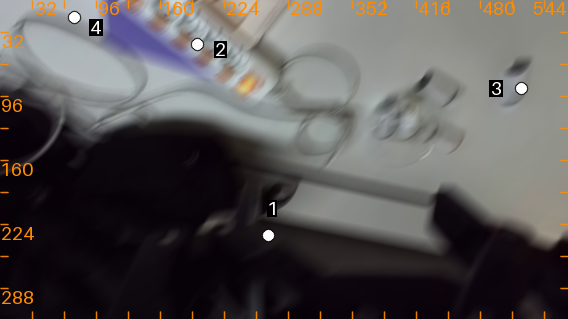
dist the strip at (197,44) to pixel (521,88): 54.3 centimetres
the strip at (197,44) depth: 52.6 centimetres
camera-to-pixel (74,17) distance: 55.1 centimetres
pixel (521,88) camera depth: 54.9 centimetres
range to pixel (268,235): 82.9 centimetres
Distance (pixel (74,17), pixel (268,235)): 60.2 centimetres
